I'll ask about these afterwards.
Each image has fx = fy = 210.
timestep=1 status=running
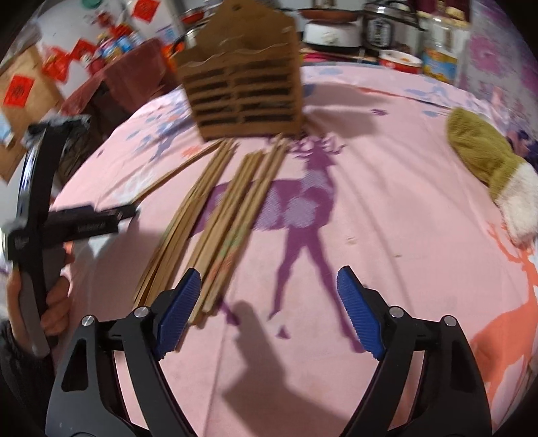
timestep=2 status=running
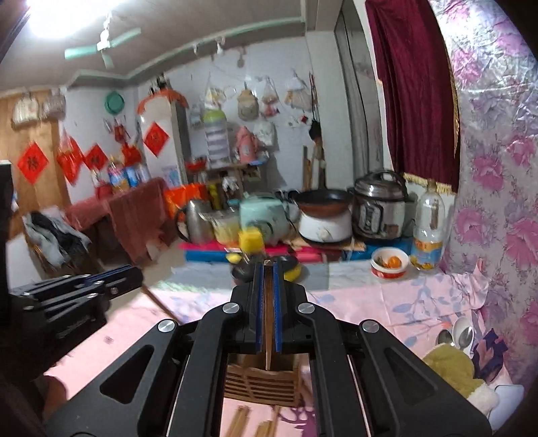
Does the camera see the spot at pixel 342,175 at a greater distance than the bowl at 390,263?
yes
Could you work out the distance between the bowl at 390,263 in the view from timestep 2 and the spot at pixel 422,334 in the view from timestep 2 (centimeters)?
Around 27.1 cm, point to point.
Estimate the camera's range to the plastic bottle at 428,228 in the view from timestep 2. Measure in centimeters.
Approximately 49.4 cm.
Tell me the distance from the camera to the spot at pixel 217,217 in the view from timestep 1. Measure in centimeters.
Roughly 17.8 cm.
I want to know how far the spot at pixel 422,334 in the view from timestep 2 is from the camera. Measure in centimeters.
I'd estimate 29.0 cm.
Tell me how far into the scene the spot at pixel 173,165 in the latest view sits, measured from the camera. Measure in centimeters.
It's about 217.9 cm away.
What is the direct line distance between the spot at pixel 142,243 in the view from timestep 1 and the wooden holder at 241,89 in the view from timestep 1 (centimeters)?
Around 19.6 cm.
